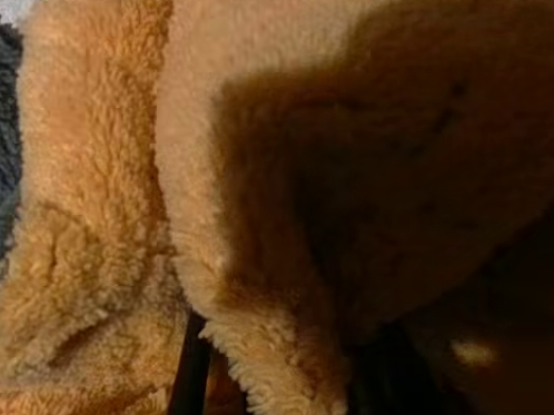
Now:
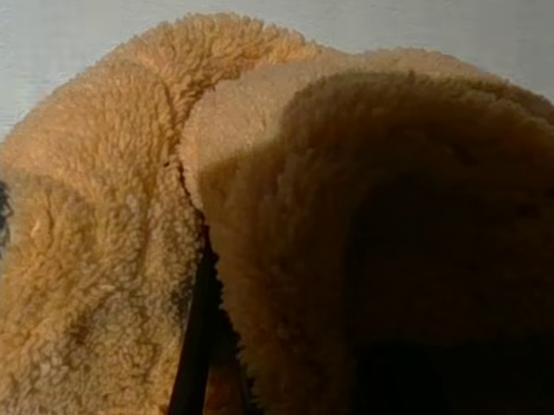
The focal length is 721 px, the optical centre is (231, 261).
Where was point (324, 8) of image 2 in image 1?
out of view
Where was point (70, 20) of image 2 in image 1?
out of view
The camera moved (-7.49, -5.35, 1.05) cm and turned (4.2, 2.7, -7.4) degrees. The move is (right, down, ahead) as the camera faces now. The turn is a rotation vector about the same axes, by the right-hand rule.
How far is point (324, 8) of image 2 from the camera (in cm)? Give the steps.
Match in image 1: out of view, so can't triangulate
Depth by eye ≈ 14.0 cm
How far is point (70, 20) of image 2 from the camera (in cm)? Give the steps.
Match in image 1: out of view, so can't triangulate
Depth by eye ≈ 14.2 cm
